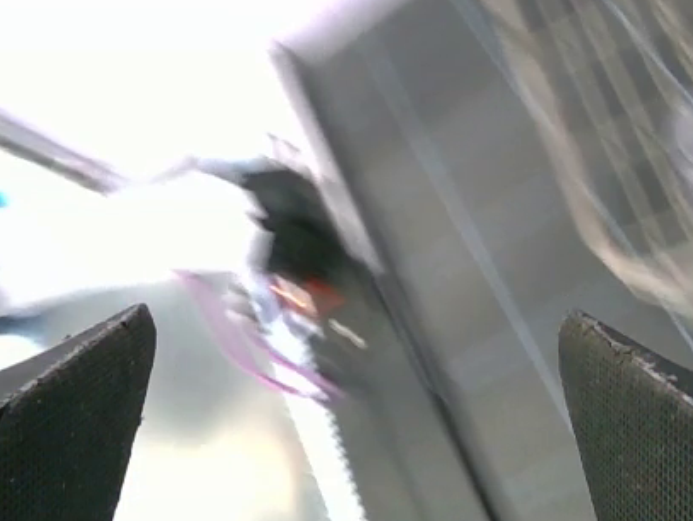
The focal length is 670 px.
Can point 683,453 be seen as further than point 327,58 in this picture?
No

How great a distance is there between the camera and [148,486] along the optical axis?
0.714 metres

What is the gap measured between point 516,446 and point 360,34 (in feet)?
1.552

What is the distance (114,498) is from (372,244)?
1.776 feet

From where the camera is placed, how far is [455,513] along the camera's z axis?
0.546 m

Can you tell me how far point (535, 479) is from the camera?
526mm

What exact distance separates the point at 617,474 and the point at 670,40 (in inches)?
21.97

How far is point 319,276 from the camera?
0.638m

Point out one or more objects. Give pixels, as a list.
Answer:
- rack (671, 155)

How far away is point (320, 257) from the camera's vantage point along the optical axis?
0.618 metres

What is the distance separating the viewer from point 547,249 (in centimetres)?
57.2

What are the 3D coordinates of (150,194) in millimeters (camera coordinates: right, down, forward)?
(-153, -51, 524)

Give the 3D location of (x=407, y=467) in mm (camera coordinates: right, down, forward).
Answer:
(53, 178, 578)

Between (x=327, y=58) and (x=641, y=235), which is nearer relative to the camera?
(x=641, y=235)

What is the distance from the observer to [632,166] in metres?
0.553

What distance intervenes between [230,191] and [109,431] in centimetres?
43.7

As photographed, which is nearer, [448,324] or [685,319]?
[685,319]

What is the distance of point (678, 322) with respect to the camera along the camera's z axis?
0.503 m
